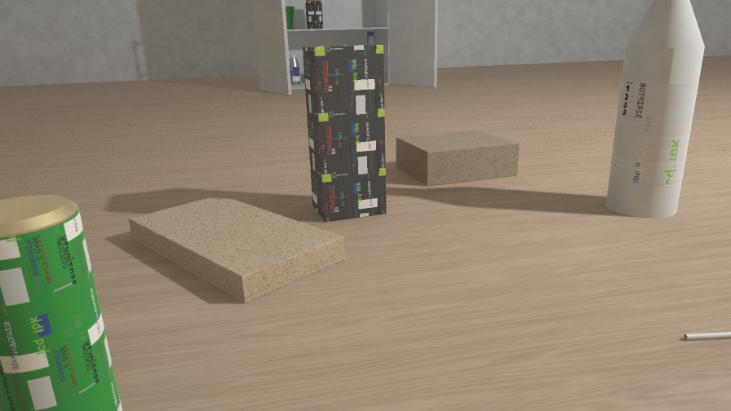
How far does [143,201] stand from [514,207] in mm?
496

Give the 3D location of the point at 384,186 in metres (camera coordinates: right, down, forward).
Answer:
(0.023, -0.023, 0.612)

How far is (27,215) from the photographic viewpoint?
0.745 feet

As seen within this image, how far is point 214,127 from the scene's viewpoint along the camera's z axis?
1304mm

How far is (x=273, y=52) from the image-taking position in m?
2.055

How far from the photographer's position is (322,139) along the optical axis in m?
0.571

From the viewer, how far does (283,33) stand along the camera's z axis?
1.949 m

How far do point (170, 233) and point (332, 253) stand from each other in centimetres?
16.8

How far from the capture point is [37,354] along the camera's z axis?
23.4 cm

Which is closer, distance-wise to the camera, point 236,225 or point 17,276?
point 17,276

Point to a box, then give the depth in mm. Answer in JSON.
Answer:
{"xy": [456, 156], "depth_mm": 733}

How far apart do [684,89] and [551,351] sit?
362mm

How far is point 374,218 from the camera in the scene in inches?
23.93

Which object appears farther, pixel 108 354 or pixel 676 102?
pixel 676 102

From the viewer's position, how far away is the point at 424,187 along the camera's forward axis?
2.397 feet

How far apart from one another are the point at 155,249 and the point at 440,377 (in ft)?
1.115

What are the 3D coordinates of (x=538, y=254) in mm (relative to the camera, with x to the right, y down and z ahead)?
(169, 47, 497)

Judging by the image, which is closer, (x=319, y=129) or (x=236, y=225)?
(x=236, y=225)
